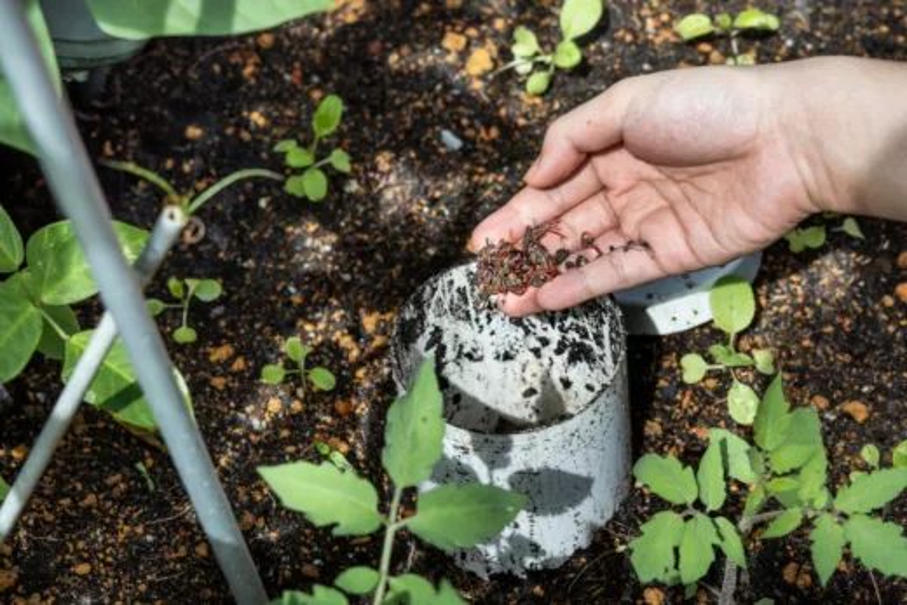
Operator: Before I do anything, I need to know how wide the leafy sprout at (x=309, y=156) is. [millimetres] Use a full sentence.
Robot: The physical width of the leafy sprout at (x=309, y=156) comes out to 42 mm.
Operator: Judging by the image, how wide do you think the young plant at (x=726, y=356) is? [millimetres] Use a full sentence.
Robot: In reality, the young plant at (x=726, y=356) is 48 mm wide.
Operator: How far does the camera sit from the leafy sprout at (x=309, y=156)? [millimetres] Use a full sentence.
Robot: The leafy sprout at (x=309, y=156) has a depth from the camera of 901 mm.
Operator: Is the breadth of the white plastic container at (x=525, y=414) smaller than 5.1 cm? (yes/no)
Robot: no
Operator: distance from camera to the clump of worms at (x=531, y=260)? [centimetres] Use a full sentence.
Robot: The range from the camera to the clump of worms at (x=531, y=260) is 82.6 cm.
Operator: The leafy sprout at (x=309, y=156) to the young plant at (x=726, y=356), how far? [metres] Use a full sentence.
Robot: From the leafy sprout at (x=309, y=156) to the young plant at (x=726, y=356) it is 0.258 m.
